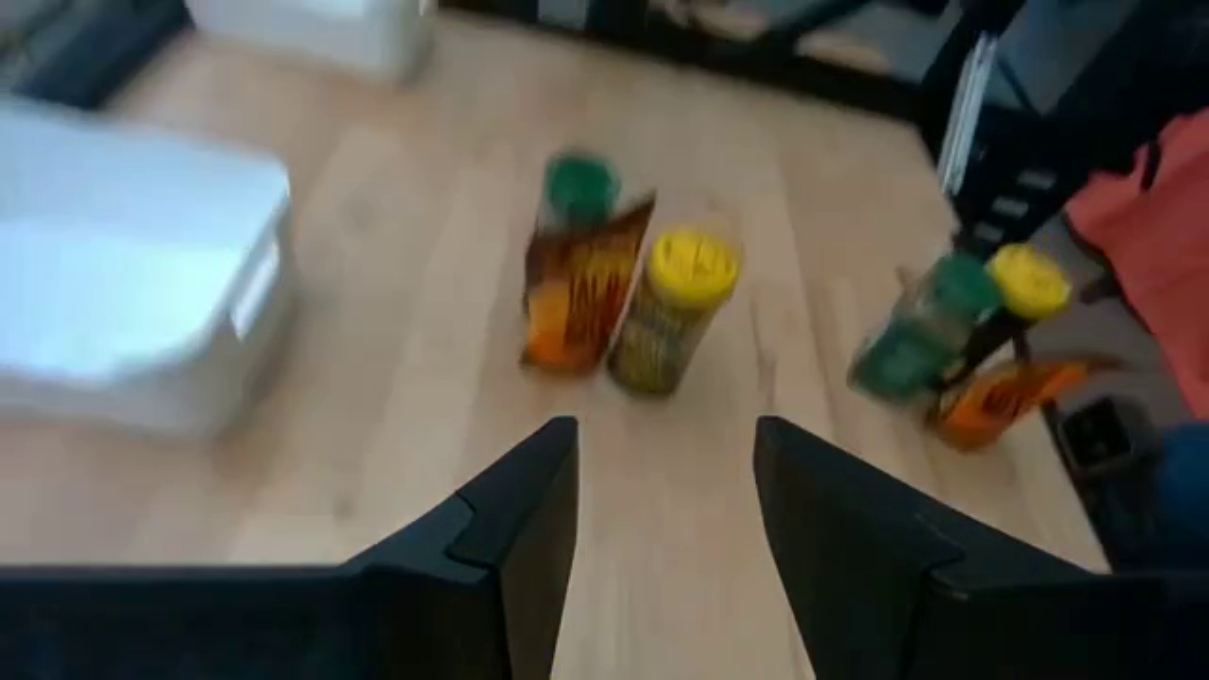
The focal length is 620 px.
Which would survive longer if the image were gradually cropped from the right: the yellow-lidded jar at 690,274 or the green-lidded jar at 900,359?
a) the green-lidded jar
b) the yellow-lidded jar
b
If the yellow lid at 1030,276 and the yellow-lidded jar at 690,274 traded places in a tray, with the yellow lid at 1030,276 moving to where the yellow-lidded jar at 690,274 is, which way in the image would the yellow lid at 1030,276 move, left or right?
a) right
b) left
b
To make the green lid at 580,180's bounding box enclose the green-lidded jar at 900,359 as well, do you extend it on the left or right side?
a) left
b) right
b
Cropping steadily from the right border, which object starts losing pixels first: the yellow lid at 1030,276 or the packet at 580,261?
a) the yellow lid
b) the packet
a
